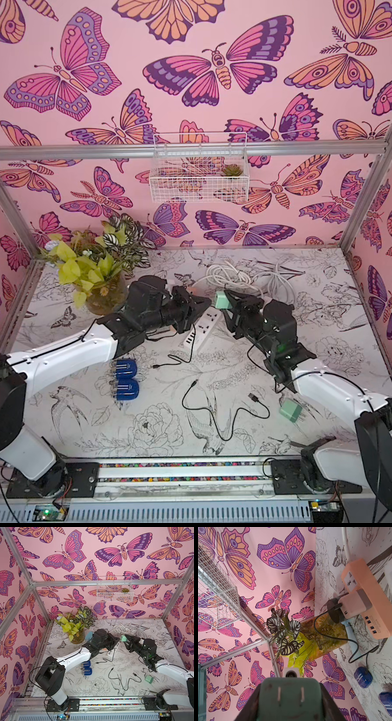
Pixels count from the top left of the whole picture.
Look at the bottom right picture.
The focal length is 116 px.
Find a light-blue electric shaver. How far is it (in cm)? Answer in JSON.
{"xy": [350, 632], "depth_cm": 38.4}
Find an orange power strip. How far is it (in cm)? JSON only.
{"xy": [374, 603], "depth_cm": 21.7}
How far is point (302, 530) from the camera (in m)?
0.40
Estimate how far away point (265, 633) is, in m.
0.86
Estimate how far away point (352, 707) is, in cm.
65.9
